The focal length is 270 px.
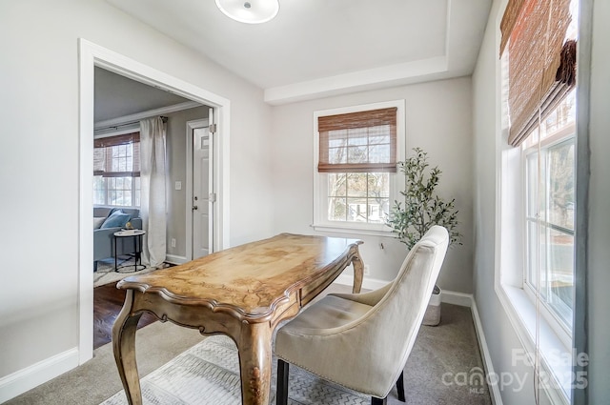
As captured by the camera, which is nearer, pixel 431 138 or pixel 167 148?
pixel 431 138

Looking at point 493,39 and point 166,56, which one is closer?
point 493,39

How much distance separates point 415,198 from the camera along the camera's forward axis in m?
2.88

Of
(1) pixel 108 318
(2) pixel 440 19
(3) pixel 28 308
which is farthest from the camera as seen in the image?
(1) pixel 108 318

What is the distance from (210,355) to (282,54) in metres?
2.68

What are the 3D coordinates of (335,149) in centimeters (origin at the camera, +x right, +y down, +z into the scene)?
(39, -66, 334)

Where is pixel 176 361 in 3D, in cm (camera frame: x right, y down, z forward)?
(-87, 107, 181)

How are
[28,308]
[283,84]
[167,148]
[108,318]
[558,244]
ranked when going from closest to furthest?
[558,244] → [28,308] → [108,318] → [283,84] → [167,148]

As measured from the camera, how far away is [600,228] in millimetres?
496

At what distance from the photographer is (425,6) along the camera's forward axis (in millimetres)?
1949

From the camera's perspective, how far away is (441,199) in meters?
2.83

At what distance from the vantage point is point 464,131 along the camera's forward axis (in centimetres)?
273

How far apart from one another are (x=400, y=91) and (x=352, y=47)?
823 millimetres

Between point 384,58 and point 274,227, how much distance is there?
2.43 meters

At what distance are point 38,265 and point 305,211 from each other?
8.29ft

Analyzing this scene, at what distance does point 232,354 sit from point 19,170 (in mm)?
1720

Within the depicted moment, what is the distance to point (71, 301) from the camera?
175 cm

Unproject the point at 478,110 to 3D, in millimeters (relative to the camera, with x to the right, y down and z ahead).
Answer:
(1437, -764, 2219)

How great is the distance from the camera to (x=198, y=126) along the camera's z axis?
3951 mm

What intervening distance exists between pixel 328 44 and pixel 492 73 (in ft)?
4.54

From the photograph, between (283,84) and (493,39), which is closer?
(493,39)

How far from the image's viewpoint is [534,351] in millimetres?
897

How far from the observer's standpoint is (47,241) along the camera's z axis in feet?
5.39
